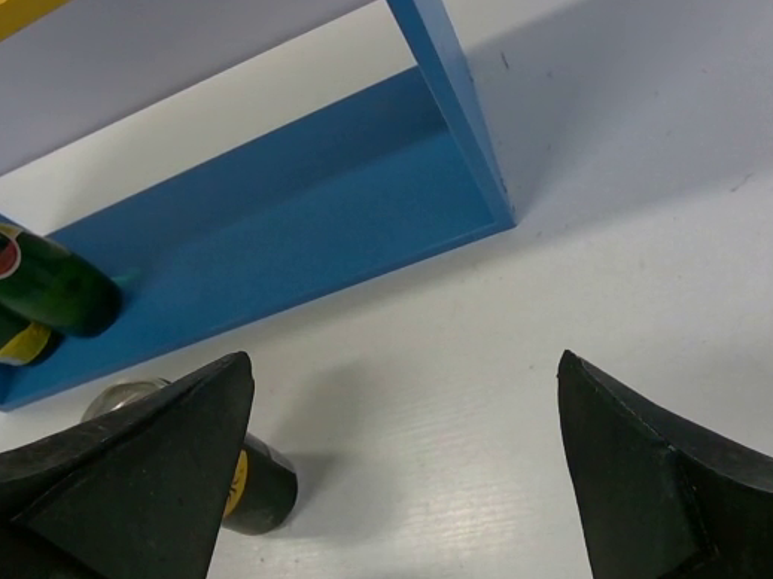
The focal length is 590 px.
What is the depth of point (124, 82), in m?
0.659
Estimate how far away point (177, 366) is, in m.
0.489
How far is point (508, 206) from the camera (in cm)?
41.1
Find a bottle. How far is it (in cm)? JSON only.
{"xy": [21, 270], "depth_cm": 45.5}
